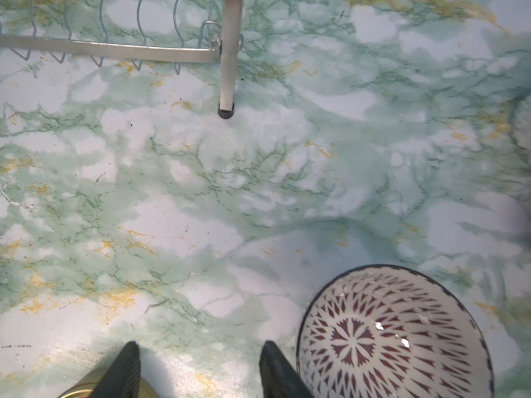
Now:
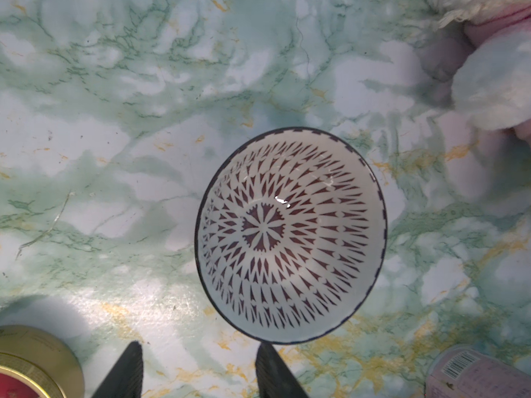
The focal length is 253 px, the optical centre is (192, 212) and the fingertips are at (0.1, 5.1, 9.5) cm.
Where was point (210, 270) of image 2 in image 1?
[303, 371]
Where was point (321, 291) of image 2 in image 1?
out of view
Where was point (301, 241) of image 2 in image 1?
[393, 367]
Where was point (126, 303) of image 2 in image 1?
[215, 378]
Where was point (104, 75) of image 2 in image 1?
[232, 193]
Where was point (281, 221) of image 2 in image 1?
[371, 340]
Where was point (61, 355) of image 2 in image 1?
out of view
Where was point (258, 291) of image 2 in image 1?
out of view
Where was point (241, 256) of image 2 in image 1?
[329, 364]
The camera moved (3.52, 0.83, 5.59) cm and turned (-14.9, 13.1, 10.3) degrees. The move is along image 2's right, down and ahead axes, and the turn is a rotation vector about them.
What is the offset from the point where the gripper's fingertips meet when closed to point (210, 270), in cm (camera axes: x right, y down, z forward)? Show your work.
Same point in image 1: (303, 371)
Lens distortion: small
Without the rotation = (303, 371) rotated by (14.9, -13.1, -10.3) degrees = (248, 270)
Parallax in x = 248 - 210 = 38 px
Pixels from centre = 248 - 192 = 56 px
Depth = (focal length * move right - pixels from centre * move ahead) / parallax = (253 * 3.52 - 56 * 5.59) / 38 = (890.56 - 313.04) / 38 = 577.52 / 38 = 15.2 cm
Right of the camera: about 1.1 cm
Down from the camera: about 3.3 cm
Offset = (right, down, depth) - fingertips = (1.1, 3.3, 15.2) - (0.1, 5.1, 9.5) = (1.0, -1.8, 5.7) cm
Between the fingers? no
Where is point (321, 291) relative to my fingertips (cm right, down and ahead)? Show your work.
Same point in image 1: out of view, so can't triangulate
Estimated depth: about 17.3 cm
Right of the camera: about 8.8 cm
Down from the camera: about 5.1 cm
Offset = (right, down, depth) - fingertips = (8.8, 5.1, 17.3) - (0.1, 5.1, 9.5) = (8.7, 0.0, 7.8) cm
Between the fingers? no
